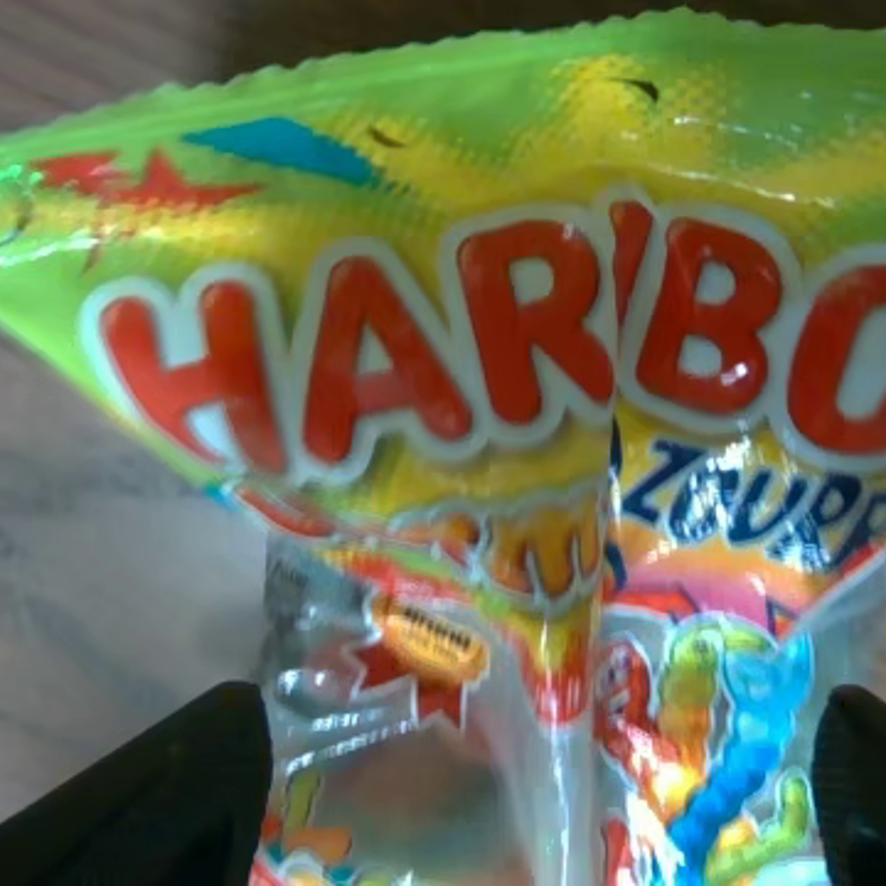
Prompt: Tell me how far the end effector's fingertips are from the gummy packet at pixel 793,244. In centimetres, please.
Response: ~6.5 centimeters

